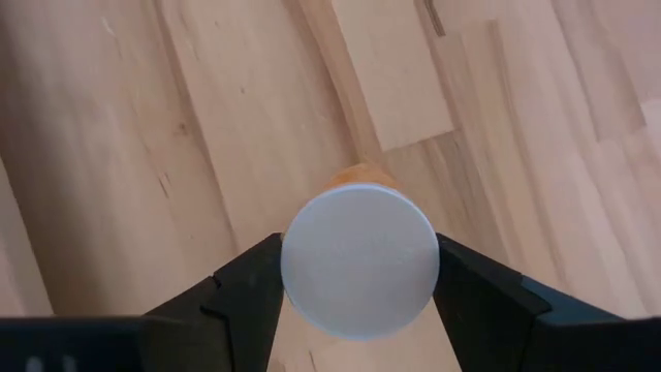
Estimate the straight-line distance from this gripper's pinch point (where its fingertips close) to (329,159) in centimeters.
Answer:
8.5

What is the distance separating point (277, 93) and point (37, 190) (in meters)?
0.151

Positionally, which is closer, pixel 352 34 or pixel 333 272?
pixel 333 272

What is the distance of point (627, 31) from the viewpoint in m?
0.179

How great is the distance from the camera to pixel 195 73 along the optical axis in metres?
0.191

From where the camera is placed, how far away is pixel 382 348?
0.182 m

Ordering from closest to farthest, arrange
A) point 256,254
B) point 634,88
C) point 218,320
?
point 218,320 < point 256,254 < point 634,88

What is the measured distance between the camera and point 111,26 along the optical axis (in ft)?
0.637

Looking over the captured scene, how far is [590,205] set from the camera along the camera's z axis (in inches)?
7.02

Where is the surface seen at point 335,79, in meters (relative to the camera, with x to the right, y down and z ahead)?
(0.004, -0.061, 0.187)

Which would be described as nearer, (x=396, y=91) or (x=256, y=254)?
(x=256, y=254)

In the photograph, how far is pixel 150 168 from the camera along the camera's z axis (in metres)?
0.191

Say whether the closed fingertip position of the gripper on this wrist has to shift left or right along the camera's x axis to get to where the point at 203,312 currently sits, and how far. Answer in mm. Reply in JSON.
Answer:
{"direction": "left", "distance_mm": 32}

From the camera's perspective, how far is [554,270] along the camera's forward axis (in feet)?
0.585

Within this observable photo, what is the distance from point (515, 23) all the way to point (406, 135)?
0.283 feet

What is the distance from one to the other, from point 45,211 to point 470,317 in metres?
0.229

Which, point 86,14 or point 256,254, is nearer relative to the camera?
point 256,254

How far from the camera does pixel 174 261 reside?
0.189 meters

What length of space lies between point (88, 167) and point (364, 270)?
0.185 meters

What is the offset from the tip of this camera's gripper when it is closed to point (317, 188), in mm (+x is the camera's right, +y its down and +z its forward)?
(-17, -18, 77)

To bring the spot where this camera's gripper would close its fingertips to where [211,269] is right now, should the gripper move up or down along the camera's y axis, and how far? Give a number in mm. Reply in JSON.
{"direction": "down", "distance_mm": 27}

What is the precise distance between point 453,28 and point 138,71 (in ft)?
0.592

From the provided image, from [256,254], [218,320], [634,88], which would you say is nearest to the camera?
[218,320]

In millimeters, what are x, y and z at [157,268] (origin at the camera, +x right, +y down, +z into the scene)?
(-97, 45, 189)

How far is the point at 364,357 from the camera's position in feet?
0.599

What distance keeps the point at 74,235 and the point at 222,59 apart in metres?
0.132

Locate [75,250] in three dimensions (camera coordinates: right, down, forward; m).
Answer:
(-0.146, 0.036, 0.192)
